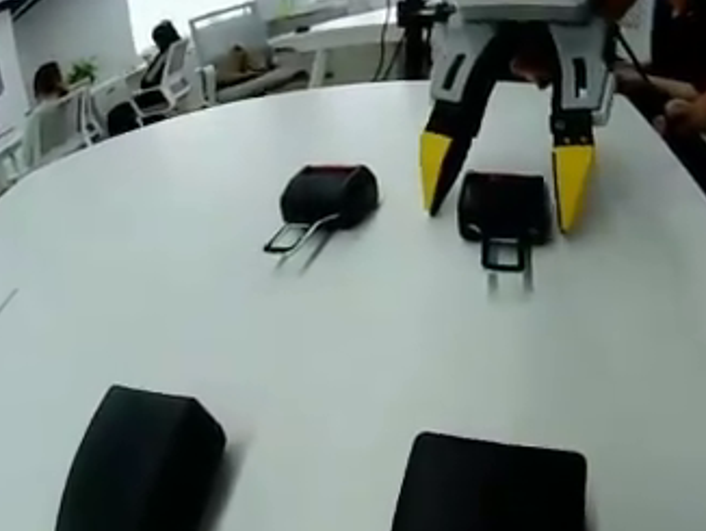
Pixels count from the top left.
| the surface at (226,24) observed depth | 262.4 centimetres |
| point-to-point distance the surface at (535,302)–the surface at (689,256) | 11.1 centimetres |
| the surface at (195,46) depth | 246.0 centimetres |
| the surface at (689,256) camera distance | 21.3 centimetres |
| nearer item, the surface at (377,232) vs the surface at (455,356) | the surface at (455,356) |
| the surface at (535,302) distance to camera | 19.8 centimetres |
| the surface at (351,378) depth | 17.8 centimetres |
